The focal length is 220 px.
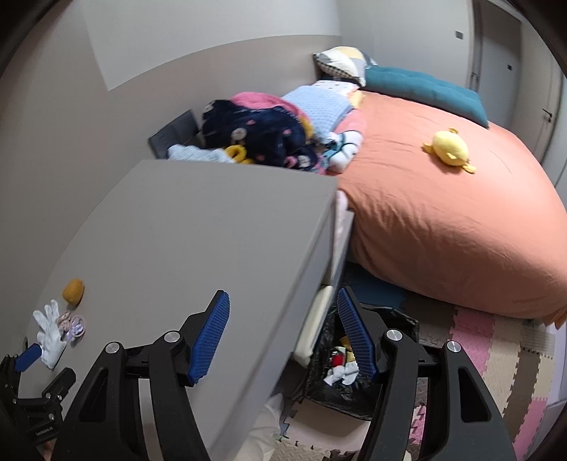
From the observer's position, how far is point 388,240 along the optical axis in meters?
0.678

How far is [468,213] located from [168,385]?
85.8 cm

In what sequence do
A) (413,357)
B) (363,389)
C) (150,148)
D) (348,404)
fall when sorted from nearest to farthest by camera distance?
(413,357)
(150,148)
(348,404)
(363,389)

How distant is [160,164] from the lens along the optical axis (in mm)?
410

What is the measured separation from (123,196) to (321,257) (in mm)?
411

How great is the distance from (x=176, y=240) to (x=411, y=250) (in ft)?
2.309

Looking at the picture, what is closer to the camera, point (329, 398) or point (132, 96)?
point (132, 96)

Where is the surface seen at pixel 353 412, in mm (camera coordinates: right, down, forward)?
(209, 519, 474)

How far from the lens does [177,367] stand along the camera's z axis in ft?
0.202

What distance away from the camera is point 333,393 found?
0.590m

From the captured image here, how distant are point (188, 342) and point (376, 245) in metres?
0.739

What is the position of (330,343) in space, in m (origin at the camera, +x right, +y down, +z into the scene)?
(0.154, 0.345, 0.648)

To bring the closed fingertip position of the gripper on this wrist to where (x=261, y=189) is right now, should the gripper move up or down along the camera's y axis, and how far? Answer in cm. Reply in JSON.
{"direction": "up", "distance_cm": 10.3}

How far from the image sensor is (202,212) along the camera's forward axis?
0.286 m

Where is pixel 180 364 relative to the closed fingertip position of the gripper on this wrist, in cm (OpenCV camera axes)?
(-3.9, 1.0, -6.5)

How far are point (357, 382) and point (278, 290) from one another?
2.465 ft

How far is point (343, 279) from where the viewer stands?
98.1 cm

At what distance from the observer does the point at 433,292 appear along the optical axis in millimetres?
755

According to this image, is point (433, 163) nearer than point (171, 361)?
No

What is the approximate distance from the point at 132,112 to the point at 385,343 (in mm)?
627

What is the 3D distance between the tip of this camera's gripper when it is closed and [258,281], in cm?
8.6

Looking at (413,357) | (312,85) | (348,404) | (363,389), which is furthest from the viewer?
(312,85)

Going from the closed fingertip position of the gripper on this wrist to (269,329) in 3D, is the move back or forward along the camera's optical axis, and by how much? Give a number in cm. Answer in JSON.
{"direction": "forward", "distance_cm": 5.2}

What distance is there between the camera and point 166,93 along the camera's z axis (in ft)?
1.445

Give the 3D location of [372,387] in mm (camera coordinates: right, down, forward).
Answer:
(328, 550, 618)

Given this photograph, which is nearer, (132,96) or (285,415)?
(132,96)

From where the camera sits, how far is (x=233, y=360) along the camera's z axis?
0.544 feet
